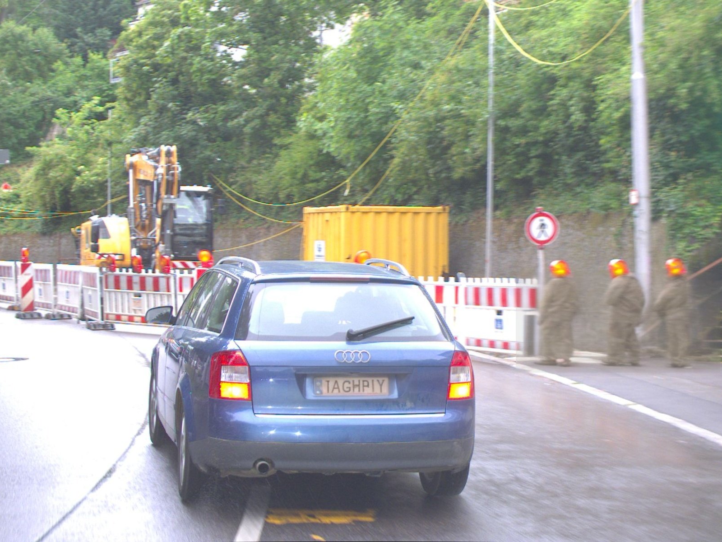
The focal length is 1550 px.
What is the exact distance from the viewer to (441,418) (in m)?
8.17

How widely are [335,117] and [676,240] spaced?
18.4 metres

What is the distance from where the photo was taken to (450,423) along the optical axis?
8158mm

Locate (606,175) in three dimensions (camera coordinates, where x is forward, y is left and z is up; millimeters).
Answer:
(26053, -4128, 1591)

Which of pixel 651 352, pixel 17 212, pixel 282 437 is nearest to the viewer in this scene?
pixel 282 437

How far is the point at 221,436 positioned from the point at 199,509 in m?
0.65

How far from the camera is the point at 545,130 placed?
27.3 meters

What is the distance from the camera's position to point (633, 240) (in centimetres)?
2366

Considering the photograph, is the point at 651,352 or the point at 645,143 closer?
the point at 651,352

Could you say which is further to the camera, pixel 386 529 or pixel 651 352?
pixel 651 352

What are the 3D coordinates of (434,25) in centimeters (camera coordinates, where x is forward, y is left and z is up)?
(3435, -163, 540)

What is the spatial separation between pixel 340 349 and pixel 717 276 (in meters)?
13.9

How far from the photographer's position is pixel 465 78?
99.2 feet

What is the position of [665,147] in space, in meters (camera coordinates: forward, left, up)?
(22.43, -4.41, 1.78)

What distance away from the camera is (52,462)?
1099 cm

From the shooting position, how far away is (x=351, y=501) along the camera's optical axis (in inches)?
362

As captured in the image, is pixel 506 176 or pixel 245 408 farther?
pixel 506 176

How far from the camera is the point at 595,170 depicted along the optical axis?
87.6 feet

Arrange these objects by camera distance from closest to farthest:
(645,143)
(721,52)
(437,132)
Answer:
1. (721,52)
2. (645,143)
3. (437,132)

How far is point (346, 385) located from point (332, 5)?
36871 millimetres

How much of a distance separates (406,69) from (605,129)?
297 inches

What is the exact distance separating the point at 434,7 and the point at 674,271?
18571 millimetres

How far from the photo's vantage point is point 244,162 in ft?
147
